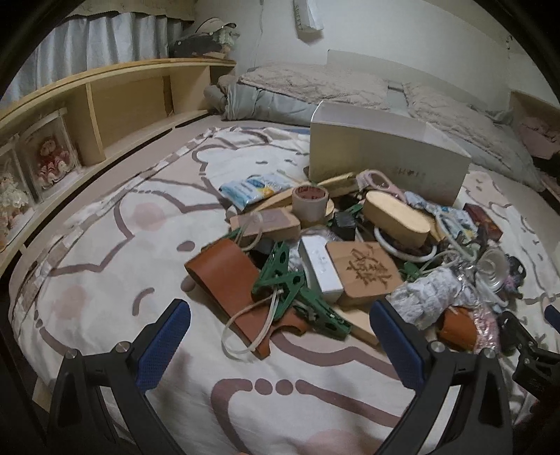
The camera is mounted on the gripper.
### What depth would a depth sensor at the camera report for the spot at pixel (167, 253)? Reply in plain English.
The estimated depth of the spot at pixel (167, 253) from the camera is 8.4 in.

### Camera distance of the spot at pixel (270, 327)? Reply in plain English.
The depth of the spot at pixel (270, 327) is 5.9 in.

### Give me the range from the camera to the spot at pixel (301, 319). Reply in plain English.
The distance between the camera and the spot at pixel (301, 319) comes out to 6.3 in.

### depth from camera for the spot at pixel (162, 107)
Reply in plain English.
From the lens, the spot at pixel (162, 107) is about 33.9 in away.

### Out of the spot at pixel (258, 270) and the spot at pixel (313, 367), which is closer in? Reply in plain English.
Comparing the spot at pixel (258, 270) with the spot at pixel (313, 367), the nearer to the camera is the spot at pixel (313, 367).

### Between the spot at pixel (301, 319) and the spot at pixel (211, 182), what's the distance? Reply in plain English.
The direct distance between the spot at pixel (301, 319) and the spot at pixel (211, 182) works out to 10.8 in.

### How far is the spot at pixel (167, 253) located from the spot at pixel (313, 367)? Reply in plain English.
The vector from the spot at pixel (167, 253) to the spot at pixel (313, 367) has a length of 7.3 in.

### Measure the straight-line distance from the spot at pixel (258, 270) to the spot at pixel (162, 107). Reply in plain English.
The segment joining the spot at pixel (258, 270) and the spot at pixel (162, 107) has a length of 45.4 in.

